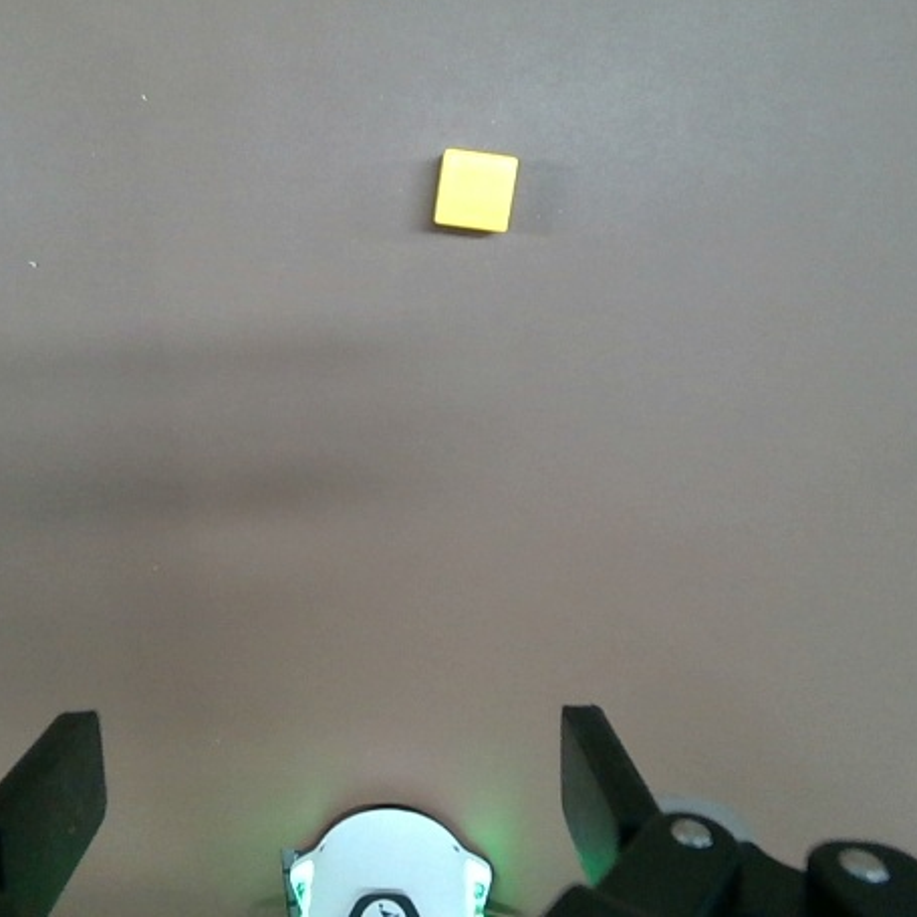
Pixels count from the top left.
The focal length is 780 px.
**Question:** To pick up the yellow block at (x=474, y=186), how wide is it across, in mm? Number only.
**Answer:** 49

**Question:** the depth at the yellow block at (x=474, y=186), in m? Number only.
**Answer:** 0.531

